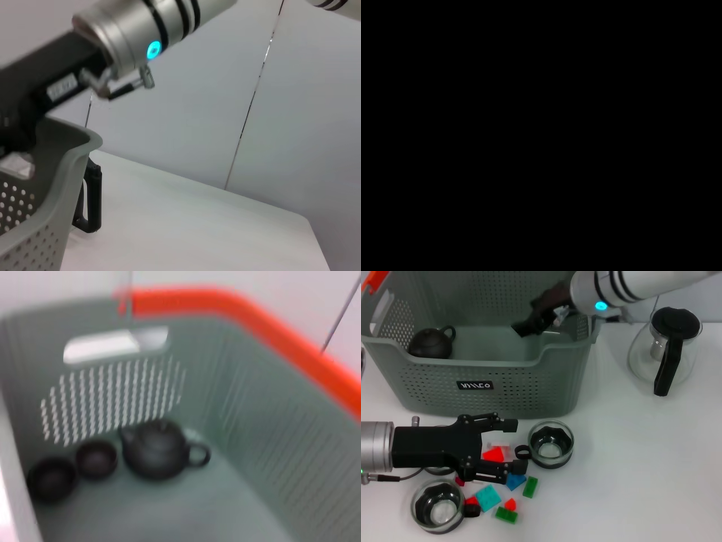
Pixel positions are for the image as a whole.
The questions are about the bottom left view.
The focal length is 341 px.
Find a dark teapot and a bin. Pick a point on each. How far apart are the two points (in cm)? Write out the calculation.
Dark teapot: at (161, 448), depth: about 37.7 cm
Bin: at (242, 418), depth: about 39.7 cm
Gap across the image: about 10.0 cm
Depth gap = 39.7 - 37.7 = 2.0 cm
Straight-line distance = sqrt(gap across the image^2 + depth gap^2) = sqrt(10.0^2 + 2.0^2) = 10.2 cm
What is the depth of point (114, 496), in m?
0.38
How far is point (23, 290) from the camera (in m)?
0.60
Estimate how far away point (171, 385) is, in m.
0.41
